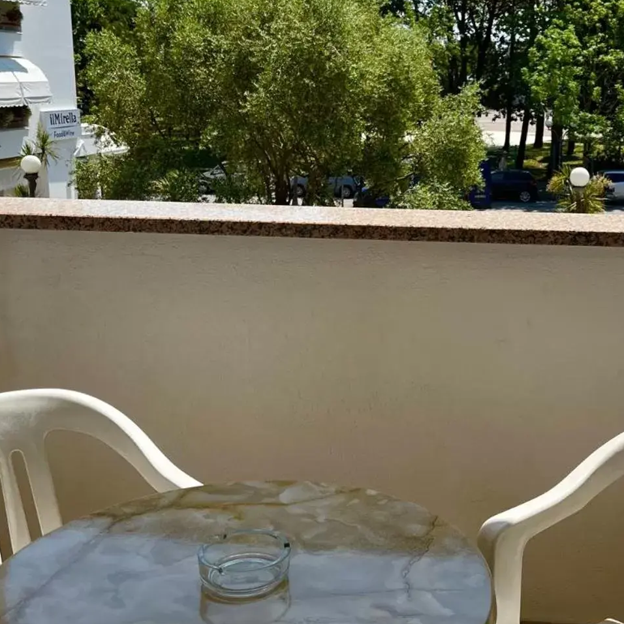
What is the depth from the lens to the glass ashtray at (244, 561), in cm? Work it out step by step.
Opposite edges: (198, 564), (289, 564)
Real size across the line of sight ≈ 9.7 cm
Apparent size = 289 − 198 = 91 px
Focal length ≈ 900 px
Distance from the camera = focal length × real size / apparent size = 900 × 9.7 / 91 = 95.9 cm
